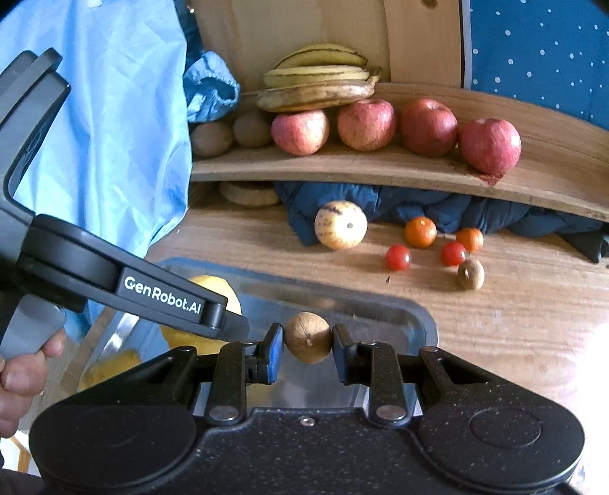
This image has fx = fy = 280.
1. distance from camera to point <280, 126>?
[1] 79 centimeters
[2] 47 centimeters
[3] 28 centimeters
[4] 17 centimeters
3
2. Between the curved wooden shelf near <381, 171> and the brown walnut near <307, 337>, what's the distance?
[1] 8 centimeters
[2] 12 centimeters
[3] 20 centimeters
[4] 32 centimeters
3
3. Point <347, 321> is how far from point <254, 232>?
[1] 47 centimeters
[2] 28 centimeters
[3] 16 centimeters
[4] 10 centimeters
3
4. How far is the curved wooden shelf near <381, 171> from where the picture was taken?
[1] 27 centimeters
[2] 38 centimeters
1
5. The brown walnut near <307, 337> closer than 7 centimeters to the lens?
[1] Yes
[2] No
2
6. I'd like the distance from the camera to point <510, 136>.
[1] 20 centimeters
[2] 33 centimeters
1
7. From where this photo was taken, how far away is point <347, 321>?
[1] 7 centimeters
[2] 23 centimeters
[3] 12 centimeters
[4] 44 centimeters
2
